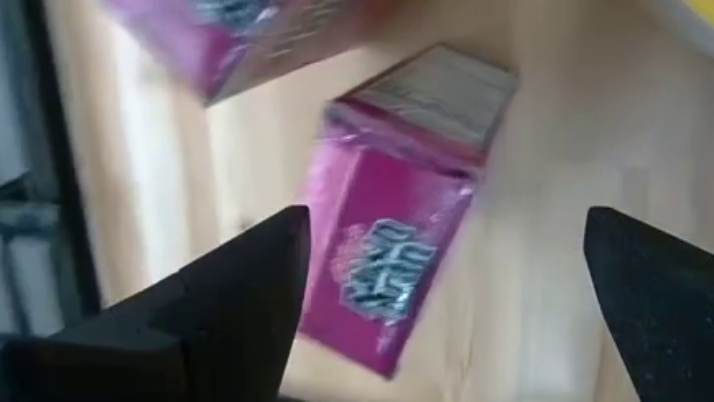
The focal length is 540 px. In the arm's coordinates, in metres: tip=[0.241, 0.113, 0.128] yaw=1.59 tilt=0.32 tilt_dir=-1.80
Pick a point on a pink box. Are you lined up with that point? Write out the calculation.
Pink box: pixel (412, 126)
Where the gripper would land: (475, 195)
Gap right in the image: about -0.019 m
Gap up in the image: about 0.014 m
Image right, in the arm's axes = (cos(yaw), sin(yaw)) = (cos(1.59), sin(1.59)) = (-0.019, 1.000)
Image up, in the arm's axes = (-sin(yaw), cos(yaw)) = (-1.000, -0.019)
Move = gap right * image right + gap up * image up = -0.019 * (-0.019, 1.000) + 0.014 * (-1.000, -0.019) = (-0.014, -0.019) m
Target = tip + move = (0.241, 0.113) + (-0.014, -0.019) = (0.227, 0.094) m
Distance to move = sqrt((-0.014)^2 + (-0.019)^2) = 0.024 m
Lined up (within 0.02 m)? 0.024 >= 0.02, so no
